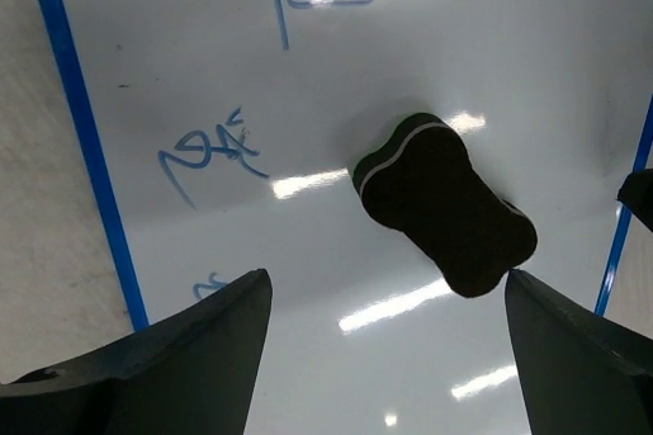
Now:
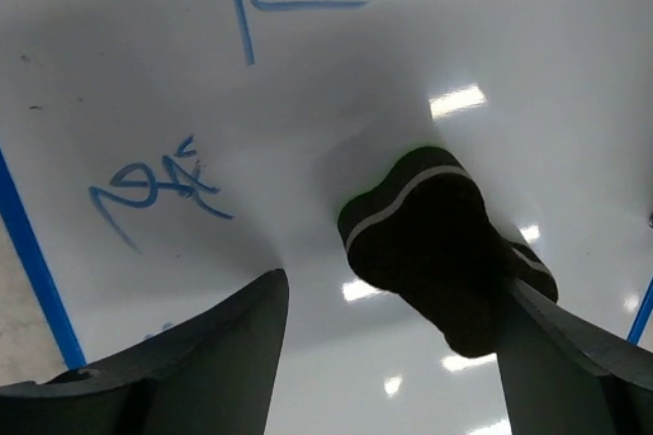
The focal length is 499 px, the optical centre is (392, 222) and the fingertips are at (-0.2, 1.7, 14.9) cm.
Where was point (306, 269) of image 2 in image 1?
[327, 220]
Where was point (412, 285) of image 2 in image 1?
[414, 224]
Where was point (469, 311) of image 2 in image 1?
[463, 244]
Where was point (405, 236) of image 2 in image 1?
[409, 178]
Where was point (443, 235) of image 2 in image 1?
[438, 177]
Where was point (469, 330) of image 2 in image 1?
[464, 269]
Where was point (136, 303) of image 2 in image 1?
[191, 257]
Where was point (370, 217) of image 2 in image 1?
[378, 166]
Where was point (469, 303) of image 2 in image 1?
[463, 237]
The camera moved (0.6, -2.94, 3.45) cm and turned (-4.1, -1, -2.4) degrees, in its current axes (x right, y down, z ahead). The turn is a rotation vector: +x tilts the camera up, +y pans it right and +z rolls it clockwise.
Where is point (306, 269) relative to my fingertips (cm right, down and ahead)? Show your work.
Match in image 1: (327, 220)
Lens distortion: small
With the camera's turn undone = (327, 220) rotated by (4.1, 1, 2.4) degrees = (337, 182)
Disparity in y = 182 - 269 = -87 px
Pixels from centre = 182 - 222 = -40 px
Depth = (focal length × move down - pixels from centre × move ahead) / disparity = (499 × (-2.94) - (-40) × 3.45) / (-87) = (-1467.06 - (-138)) / (-87) = -1329.06 / (-87) = 15.3 cm
Right of the camera = (x - centre x) × depth / focal length = (306 - 392) × 15.3 / 499 = -2.6 cm
Down from the camera = (y - centre y) × depth / focal length = (269 - 222) × 15.3 / 499 = 1.4 cm
From the fingertips = (right, down, depth) - fingertips = (-2.6, 1.4, 15.3) - (-0.2, 1.7, 14.9) = (-2.4, -0.3, 0.4) cm
Between the fingers? maybe
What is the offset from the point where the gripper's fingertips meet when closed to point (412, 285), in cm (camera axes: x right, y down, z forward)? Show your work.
Match in image 1: (414, 224)
Lens distortion: small
With the camera's turn undone = (414, 224) rotated by (4.1, 1, 2.4) degrees = (423, 189)
Disparity in y = 189 - 285 = -96 px
Pixels from centre = 189 - 222 = -33 px
Depth = (focal length × move down - pixels from centre × move ahead) / disparity = (499 × (-2.94) - (-33) × 3.45) / (-96) = (-1467.06 - (-113.85)) / (-96) = -1353.21 / (-96) = 14.1 cm
Right of the camera = (x - centre x) × depth / focal length = (412 - 392) × 14.1 / 499 = 0.6 cm
Down from the camera = (y - centre y) × depth / focal length = (285 - 222) × 14.1 / 499 = 1.8 cm
From the fingertips = (right, down, depth) - fingertips = (0.6, 1.8, 14.1) - (-0.2, 1.7, 14.9) = (0.8, 0.1, -0.8) cm
Between the fingers? yes
